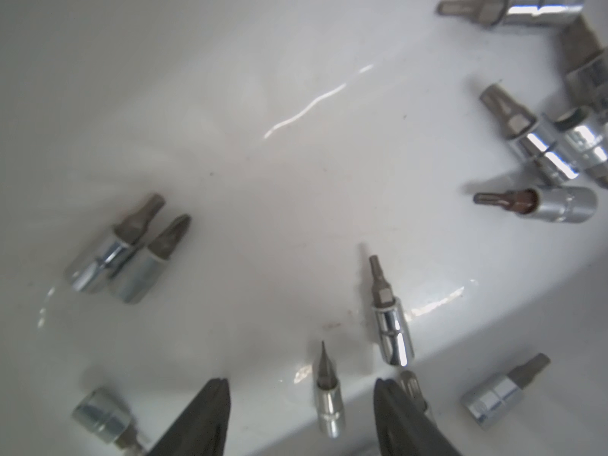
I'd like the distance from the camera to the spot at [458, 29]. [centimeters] 8.0 cm.
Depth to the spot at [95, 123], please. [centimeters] 7.5 cm.
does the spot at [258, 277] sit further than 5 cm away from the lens Yes.
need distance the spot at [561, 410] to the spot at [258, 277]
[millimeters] 125 mm.
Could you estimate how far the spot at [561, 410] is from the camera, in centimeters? 10.0 cm.
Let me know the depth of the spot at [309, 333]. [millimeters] 93 mm.
